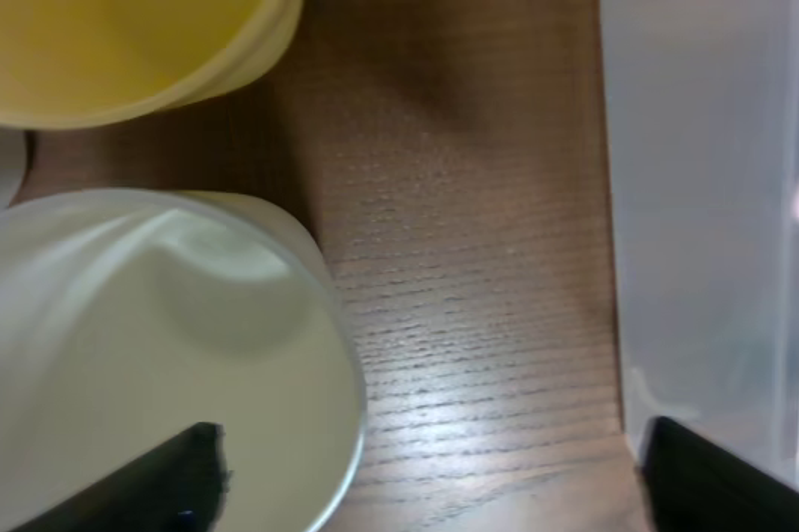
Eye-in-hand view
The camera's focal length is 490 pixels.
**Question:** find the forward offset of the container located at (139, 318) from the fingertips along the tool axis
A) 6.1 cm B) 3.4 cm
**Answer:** A)

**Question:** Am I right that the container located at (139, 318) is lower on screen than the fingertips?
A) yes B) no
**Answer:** B)

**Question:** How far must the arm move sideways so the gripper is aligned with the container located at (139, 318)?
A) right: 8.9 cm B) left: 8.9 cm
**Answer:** B)

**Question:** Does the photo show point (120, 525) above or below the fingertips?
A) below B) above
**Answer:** A)

